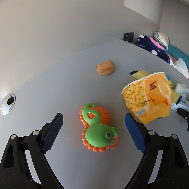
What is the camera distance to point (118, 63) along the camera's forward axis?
0.259 metres

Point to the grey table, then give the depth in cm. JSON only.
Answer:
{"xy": [50, 81], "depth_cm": 19.9}

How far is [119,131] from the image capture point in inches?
5.37

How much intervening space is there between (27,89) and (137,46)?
50.2cm

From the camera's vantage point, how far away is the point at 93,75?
0.216 meters

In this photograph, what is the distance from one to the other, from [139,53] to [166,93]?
29.0cm

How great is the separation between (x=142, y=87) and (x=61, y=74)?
0.188m

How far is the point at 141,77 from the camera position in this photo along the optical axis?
0.649 feet

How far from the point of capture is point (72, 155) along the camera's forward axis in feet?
0.357

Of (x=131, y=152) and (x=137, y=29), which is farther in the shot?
(x=137, y=29)

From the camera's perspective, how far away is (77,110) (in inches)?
6.20

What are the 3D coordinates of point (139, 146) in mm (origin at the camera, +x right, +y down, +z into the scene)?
(42, 49, 65)

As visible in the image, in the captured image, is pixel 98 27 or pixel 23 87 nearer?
pixel 23 87

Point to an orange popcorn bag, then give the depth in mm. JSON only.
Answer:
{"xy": [147, 97], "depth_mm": 135}

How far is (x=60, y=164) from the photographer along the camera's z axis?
0.097 metres

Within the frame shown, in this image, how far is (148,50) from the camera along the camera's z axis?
0.478m

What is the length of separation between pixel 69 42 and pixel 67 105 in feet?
0.669

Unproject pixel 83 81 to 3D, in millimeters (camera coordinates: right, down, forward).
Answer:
(-26, -29, 202)

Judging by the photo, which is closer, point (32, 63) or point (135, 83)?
point (135, 83)
